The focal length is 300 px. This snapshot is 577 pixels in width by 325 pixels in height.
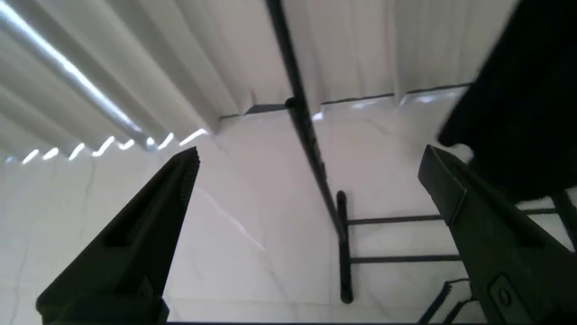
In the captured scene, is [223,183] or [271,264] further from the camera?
[223,183]

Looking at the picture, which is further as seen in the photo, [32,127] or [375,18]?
[32,127]

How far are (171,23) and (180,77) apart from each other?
0.233m

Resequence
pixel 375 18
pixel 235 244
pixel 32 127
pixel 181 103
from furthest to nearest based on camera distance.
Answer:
1. pixel 32 127
2. pixel 181 103
3. pixel 235 244
4. pixel 375 18

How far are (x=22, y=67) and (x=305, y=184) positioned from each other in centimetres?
128.8

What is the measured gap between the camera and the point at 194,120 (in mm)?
1443

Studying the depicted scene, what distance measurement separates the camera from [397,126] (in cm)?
127.9

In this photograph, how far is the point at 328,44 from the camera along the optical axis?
1165mm

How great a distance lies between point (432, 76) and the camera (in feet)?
4.176

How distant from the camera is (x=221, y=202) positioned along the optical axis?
1.299 metres

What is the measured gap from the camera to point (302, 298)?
3.293ft

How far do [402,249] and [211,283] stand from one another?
71.2 cm

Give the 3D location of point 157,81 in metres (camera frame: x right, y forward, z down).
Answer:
(-0.555, 1.261, -0.355)

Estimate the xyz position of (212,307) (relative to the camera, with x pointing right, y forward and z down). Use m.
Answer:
(-0.268, 1.066, 0.523)

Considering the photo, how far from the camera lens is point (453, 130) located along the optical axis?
29.45 inches

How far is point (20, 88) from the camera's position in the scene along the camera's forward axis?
4.429 ft

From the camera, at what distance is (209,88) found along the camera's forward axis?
4.564 ft

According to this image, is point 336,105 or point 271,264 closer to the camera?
point 271,264

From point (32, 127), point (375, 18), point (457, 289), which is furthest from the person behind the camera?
point (32, 127)

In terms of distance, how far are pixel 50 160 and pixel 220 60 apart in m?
1.317

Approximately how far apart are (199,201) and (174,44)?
2.202 ft

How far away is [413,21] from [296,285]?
102.8 cm

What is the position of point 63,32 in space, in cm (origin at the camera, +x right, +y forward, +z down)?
(-79.9, 104.3, -47.5)
